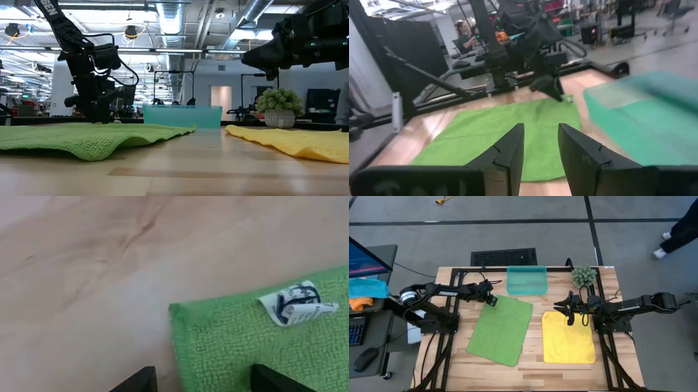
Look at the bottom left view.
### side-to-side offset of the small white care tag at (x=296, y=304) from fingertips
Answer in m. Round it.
right: 0.04 m

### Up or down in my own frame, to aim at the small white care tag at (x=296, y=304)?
up

